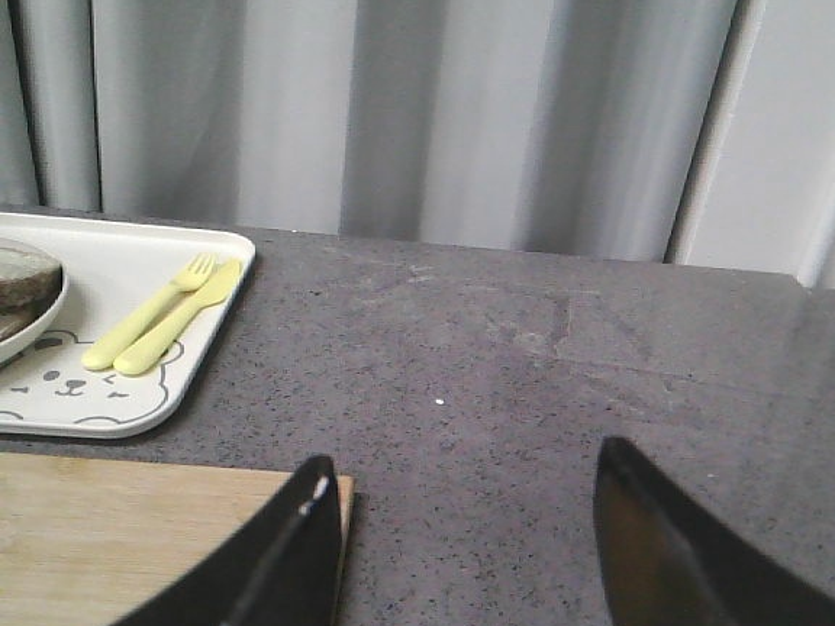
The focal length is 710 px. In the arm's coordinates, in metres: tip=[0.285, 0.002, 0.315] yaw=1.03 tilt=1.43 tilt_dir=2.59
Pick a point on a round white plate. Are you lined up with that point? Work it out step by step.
Round white plate: at (44, 320)
Where the gripper would land, going straight down: below the image
Gap right in the image ~ -0.259 m
Gap up in the image ~ 0.309 m
Image right, in the arm's axes = (cos(yaw), sin(yaw)) = (cos(1.03), sin(1.03)) = (0.515, 0.857)
Image up, in the arm's axes = (-sin(yaw), cos(yaw)) = (-0.857, 0.515)
Move = gap right * image right + gap up * image up = -0.259 * (0.515, 0.857) + 0.309 * (-0.857, 0.515) = (-0.398, -0.063) m
Target = tip + move = (0.285, 0.002) + (-0.398, -0.063) = (-0.113, -0.061) m
Distance to move = sqrt((-0.398)**2 + (-0.063)**2) = 0.403 m
Lined up (within 0.02 m)? 0.403 >= 0.02, so no
